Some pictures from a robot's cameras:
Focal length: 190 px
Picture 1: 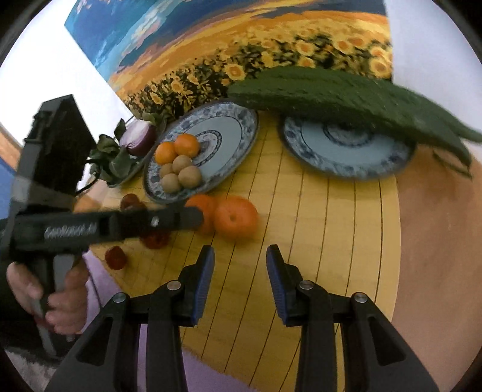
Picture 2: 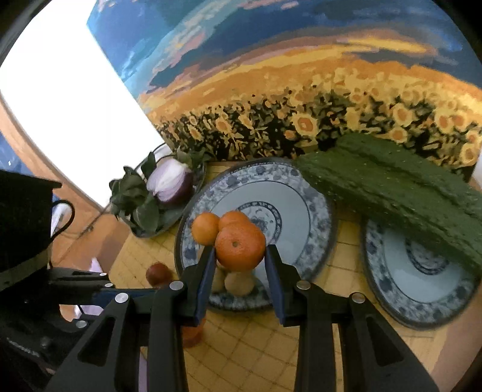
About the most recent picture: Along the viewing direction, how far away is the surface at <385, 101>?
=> Relative to the camera, the surface at <385, 101> sits at a depth of 0.106 meters.
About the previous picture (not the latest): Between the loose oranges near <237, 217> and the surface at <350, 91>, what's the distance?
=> The distance separating the loose oranges near <237, 217> and the surface at <350, 91> is roughly 0.144 meters.
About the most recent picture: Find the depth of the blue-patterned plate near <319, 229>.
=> The blue-patterned plate near <319, 229> appears at a camera distance of 0.146 meters.
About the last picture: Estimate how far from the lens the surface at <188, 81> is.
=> Along the camera's viewing axis, the surface at <188, 81> is 0.189 meters out.
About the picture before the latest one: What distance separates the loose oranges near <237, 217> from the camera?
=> Looking through the camera, the loose oranges near <237, 217> is about 0.130 meters away.
